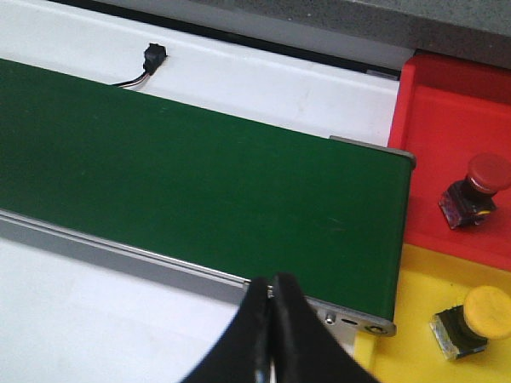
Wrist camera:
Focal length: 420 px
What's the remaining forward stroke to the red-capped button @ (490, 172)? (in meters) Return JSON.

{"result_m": 0.239}

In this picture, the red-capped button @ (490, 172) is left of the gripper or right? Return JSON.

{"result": "right"}

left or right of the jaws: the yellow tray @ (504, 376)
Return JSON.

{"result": "right"}

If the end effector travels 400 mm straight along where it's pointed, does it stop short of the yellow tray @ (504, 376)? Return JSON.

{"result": false}

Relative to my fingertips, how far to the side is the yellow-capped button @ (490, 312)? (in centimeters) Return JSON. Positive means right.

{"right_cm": 14.8}

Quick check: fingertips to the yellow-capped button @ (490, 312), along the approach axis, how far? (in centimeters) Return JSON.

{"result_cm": 14.7}

